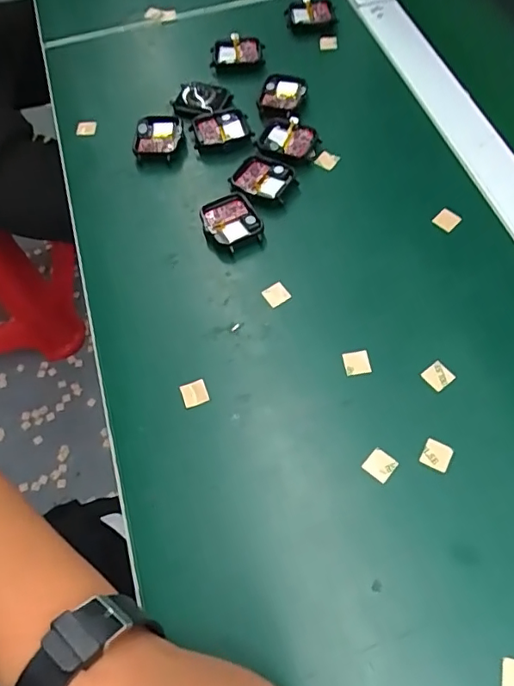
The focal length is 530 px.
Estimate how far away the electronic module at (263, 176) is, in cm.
40.4
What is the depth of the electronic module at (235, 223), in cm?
38.6
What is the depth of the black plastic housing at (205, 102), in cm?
44.4
